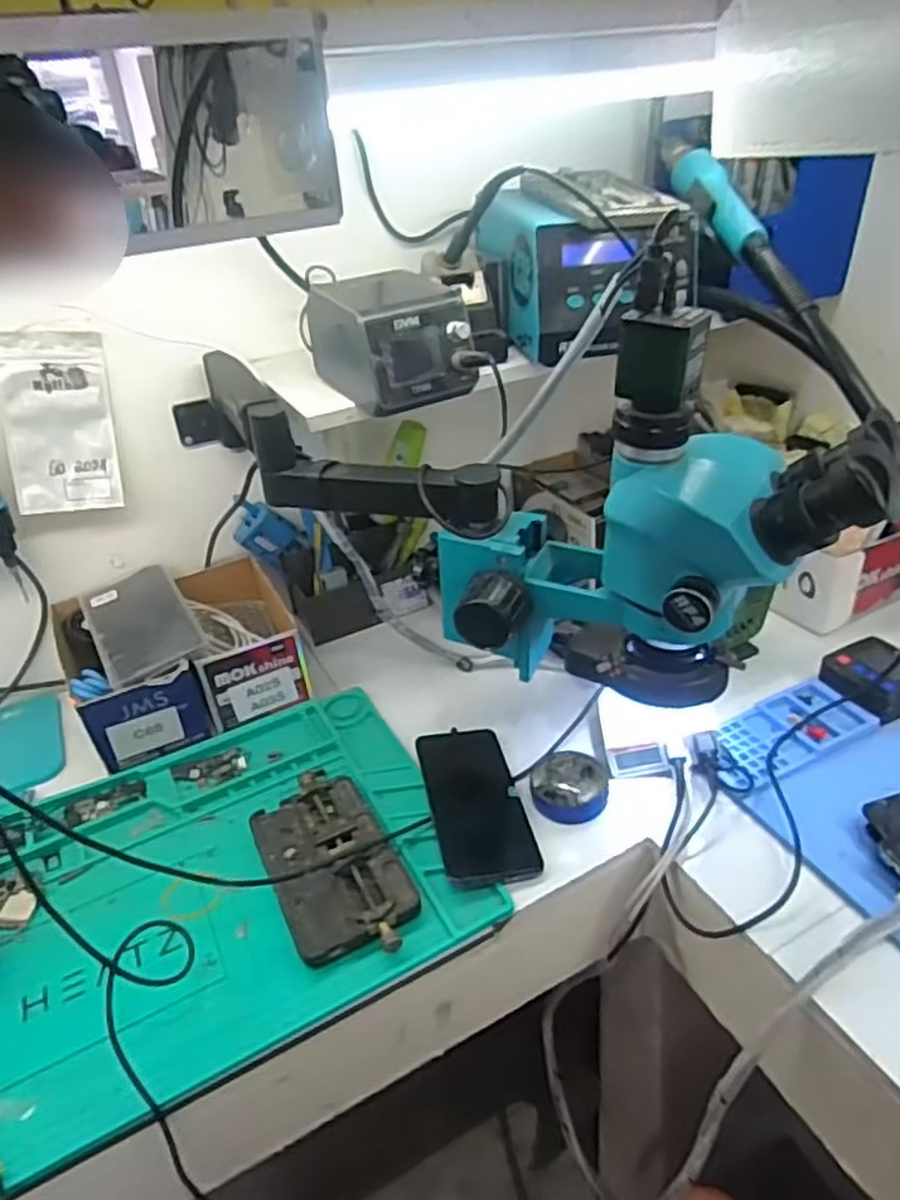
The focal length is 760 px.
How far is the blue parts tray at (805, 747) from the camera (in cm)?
64.0
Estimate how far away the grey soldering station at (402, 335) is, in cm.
63.0
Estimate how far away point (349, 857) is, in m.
0.561
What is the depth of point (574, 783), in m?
0.608
